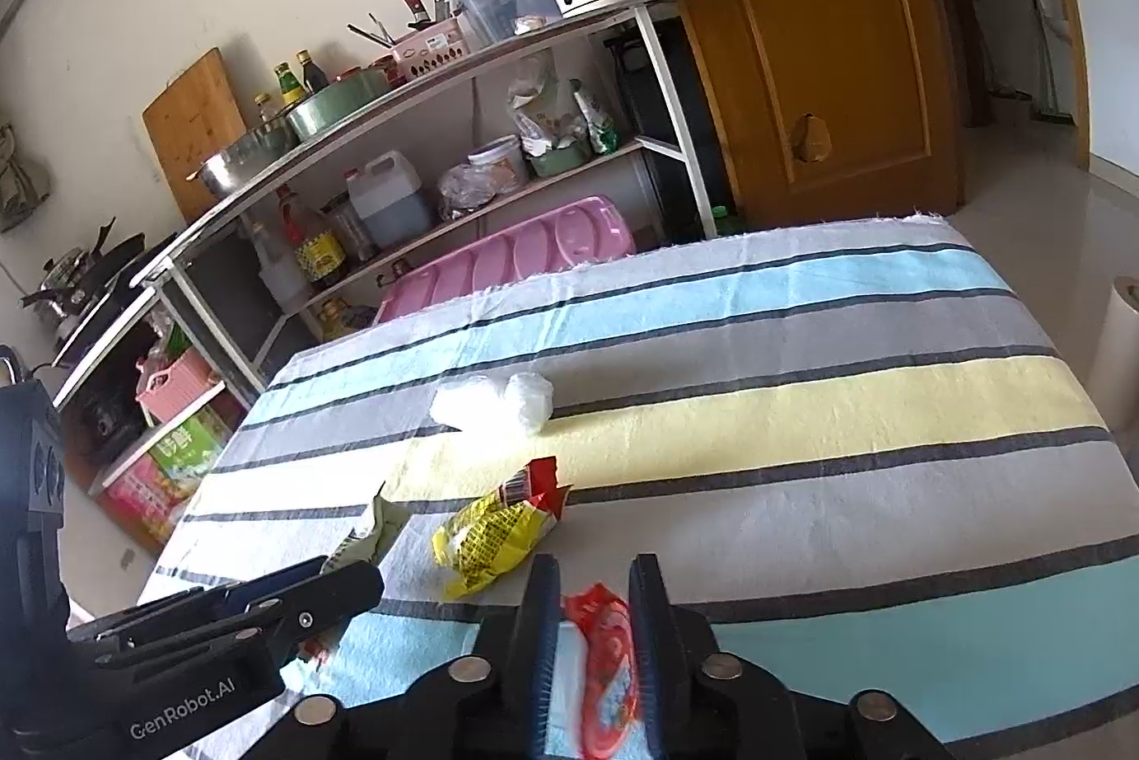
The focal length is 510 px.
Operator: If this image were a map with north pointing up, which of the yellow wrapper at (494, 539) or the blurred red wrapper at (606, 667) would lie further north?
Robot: the yellow wrapper
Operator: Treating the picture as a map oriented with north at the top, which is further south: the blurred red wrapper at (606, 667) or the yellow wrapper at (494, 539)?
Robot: the blurred red wrapper
